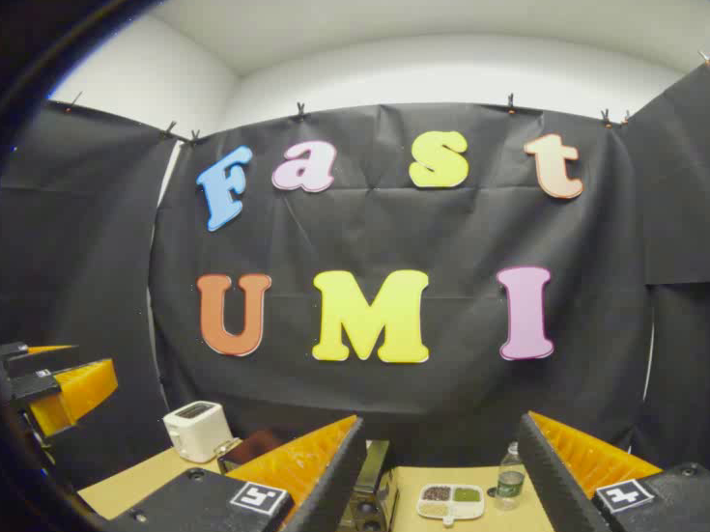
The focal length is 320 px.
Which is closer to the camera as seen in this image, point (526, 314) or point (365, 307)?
point (526, 314)

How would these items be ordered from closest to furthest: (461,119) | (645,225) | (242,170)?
1. (645,225)
2. (461,119)
3. (242,170)

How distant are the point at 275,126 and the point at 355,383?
1.127 metres

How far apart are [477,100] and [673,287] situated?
983mm

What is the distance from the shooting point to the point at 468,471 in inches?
24.05

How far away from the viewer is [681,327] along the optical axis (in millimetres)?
443

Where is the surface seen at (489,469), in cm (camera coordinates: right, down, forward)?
(32.3, 61.7, 59.8)

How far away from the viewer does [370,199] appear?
0.958 m

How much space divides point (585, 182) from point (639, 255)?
0.318 m

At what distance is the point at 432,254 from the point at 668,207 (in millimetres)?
751

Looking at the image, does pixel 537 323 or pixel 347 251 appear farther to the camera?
pixel 347 251

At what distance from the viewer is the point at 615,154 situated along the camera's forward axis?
2.387 feet

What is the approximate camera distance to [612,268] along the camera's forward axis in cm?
68.2

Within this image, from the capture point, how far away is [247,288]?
39.74 inches

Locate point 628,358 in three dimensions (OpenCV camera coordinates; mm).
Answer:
(787, 298, 605)

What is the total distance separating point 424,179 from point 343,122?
43.0 cm

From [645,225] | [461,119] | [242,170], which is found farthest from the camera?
[242,170]

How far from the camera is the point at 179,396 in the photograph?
105.1 centimetres

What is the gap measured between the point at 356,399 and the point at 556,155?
1.089 metres

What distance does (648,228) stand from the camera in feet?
2.032

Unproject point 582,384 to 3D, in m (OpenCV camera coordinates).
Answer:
(0.639, 0.384, 0.649)

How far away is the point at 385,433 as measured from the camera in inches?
31.59
